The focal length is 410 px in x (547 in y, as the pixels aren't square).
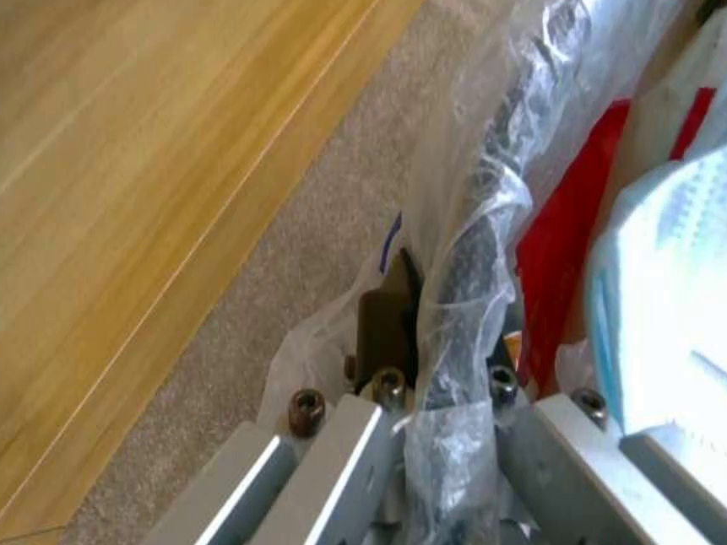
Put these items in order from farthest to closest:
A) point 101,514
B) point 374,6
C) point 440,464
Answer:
point 374,6 > point 101,514 > point 440,464

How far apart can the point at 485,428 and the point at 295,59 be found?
11.87 inches

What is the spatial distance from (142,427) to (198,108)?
0.196 meters

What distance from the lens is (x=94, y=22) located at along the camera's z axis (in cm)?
32.5

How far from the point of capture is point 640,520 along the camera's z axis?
0.064 m

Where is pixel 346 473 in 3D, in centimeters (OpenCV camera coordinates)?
(-0.3, 2.9, 7.9)

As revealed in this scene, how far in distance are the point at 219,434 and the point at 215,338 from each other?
6.1 cm

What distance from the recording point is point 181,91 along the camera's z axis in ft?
1.045

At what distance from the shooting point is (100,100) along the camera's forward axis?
12.14 inches

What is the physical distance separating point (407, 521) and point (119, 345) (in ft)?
0.784

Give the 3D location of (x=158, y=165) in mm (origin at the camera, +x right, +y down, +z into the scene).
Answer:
(-147, -57, 301)

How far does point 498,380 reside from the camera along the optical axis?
0.356ft

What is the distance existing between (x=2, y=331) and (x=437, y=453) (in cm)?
29.1

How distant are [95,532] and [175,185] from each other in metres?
0.207

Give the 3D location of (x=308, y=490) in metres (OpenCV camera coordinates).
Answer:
(-0.010, 0.030, 0.074)

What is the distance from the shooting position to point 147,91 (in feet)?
1.033

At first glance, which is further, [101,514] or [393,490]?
[101,514]

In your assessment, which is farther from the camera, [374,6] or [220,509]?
[374,6]

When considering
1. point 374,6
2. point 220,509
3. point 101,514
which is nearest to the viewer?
point 220,509

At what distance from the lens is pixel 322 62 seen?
343 mm

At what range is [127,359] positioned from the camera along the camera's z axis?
0.279 meters

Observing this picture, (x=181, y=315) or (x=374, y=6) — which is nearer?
(x=181, y=315)

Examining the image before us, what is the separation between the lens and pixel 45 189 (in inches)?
11.28
